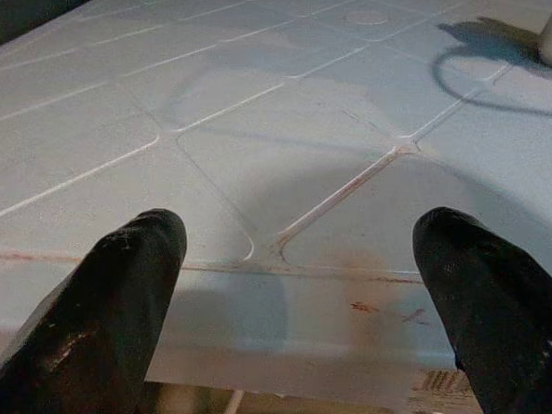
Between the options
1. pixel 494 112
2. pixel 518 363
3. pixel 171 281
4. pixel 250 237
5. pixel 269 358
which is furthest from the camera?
pixel 494 112

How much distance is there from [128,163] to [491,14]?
408 mm

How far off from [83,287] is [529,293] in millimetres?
75

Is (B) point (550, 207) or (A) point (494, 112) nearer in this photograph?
(B) point (550, 207)

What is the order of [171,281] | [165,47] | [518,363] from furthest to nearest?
[165,47] > [171,281] > [518,363]

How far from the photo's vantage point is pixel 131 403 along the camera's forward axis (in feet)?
0.24

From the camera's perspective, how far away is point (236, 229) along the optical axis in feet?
0.56

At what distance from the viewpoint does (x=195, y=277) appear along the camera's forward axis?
152 millimetres

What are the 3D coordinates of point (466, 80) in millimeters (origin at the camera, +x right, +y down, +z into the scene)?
(142, -94, 283)

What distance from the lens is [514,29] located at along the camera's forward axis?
0.36 metres

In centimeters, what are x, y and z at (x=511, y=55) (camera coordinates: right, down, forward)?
(19.5, -12.6, 31.5)

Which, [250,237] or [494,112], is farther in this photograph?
[494,112]

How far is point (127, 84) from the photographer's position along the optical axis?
0.991 ft

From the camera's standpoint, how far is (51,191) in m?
0.20

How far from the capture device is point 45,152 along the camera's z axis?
0.23m

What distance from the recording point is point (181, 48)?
0.36 meters

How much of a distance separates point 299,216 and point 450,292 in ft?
0.33

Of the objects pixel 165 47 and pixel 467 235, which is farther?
pixel 165 47

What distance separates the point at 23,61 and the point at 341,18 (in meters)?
0.32

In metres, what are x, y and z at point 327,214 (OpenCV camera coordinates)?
(0.024, 0.003, 0.177)

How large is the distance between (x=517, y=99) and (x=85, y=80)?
1.070 feet

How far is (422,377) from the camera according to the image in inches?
5.08

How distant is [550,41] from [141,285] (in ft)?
1.09
